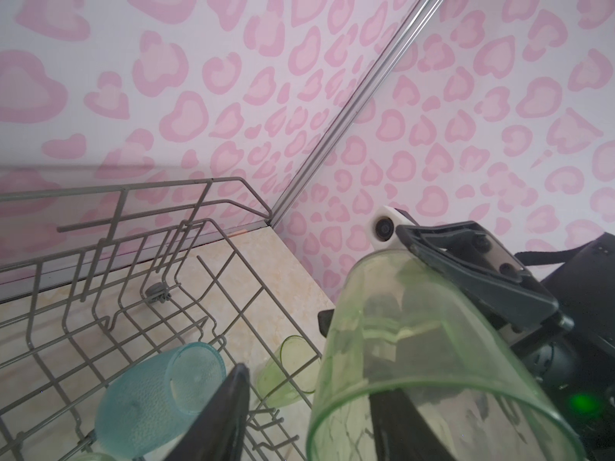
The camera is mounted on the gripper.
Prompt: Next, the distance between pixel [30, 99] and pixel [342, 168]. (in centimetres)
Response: 59.2 centimetres

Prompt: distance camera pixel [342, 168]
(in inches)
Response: 27.9 inches

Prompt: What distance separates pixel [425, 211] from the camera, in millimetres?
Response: 636 millimetres

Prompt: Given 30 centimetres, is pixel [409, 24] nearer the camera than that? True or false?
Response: False

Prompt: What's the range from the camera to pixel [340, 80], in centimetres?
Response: 55.4 centimetres

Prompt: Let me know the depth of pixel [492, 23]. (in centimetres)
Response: 52.1 centimetres

